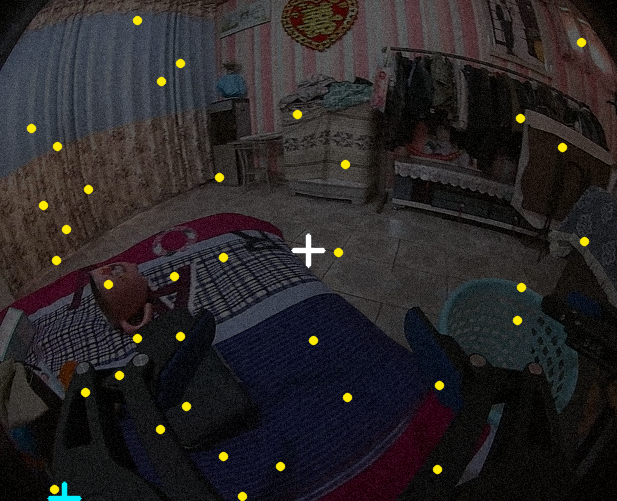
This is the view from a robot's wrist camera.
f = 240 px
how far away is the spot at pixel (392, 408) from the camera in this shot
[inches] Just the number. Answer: 6.1
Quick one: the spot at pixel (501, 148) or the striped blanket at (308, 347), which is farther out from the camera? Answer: spot at pixel (501, 148)
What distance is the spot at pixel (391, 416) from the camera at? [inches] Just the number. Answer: 5.8
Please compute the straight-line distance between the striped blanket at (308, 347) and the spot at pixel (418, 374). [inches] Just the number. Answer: 4.4
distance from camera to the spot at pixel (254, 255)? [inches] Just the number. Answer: 13.4
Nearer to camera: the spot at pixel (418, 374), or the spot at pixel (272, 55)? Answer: spot at pixel (418, 374)
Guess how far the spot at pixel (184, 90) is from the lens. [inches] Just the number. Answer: 77.2
